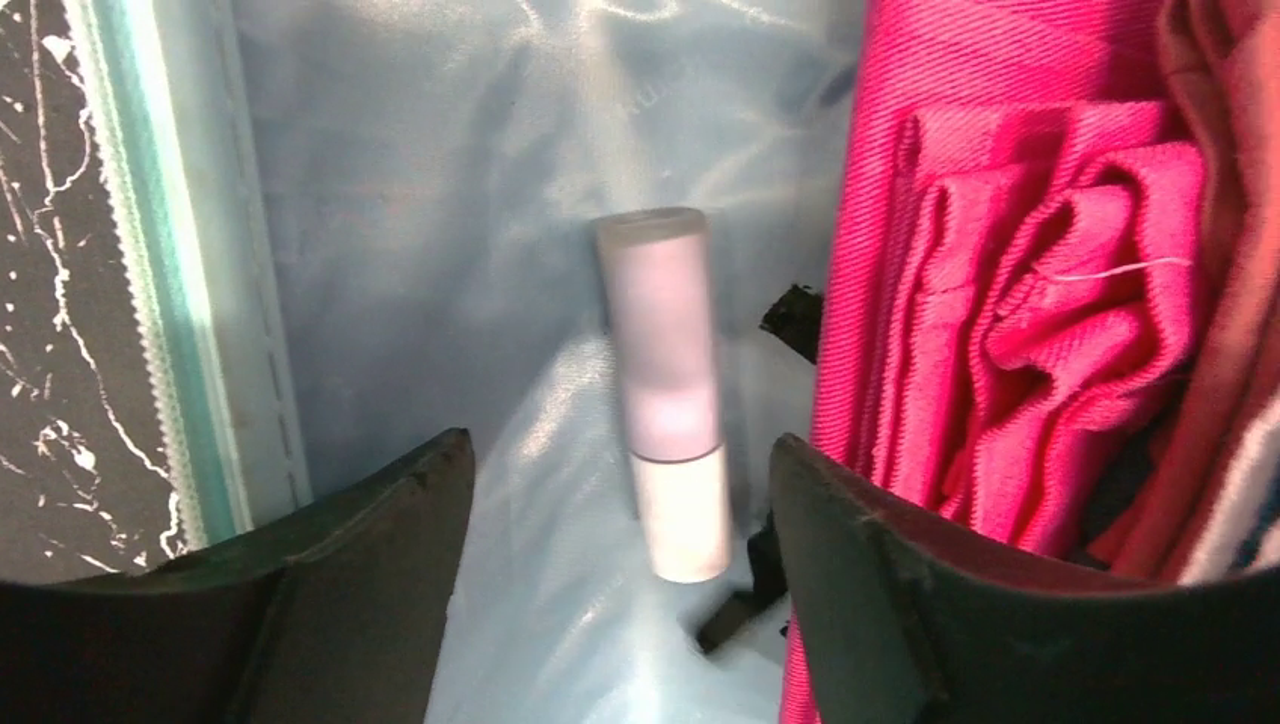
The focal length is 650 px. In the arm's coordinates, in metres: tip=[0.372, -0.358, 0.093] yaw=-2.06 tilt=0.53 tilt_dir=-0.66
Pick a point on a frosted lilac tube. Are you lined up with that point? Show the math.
Frosted lilac tube: pixel (651, 242)
Spot straight below the gripper: (601, 361)
Gap right in the picture ≈ 0.013 m
Gap up in the picture ≈ 0.040 m
Picture right, in the arm's axes = (cos(yaw), sin(yaw)) = (cos(-2.06), sin(-2.06)) = (-0.470, -0.883)
Picture up, in the arm's axes = (-sin(yaw), cos(yaw)) = (0.883, -0.470)
Move = gap right × picture right + gap up × picture up = 0.013 × (-0.470, -0.883) + 0.040 × (0.883, -0.470) = (0.029, -0.030) m
Goal = tip + move = (0.372, -0.358) + (0.029, -0.030) = (0.401, -0.388) m
Distance to move = √(0.029² + (-0.030)²) = 0.042 m
Lined up (within 0.02 m)? 0.042 ≥ 0.02, so no
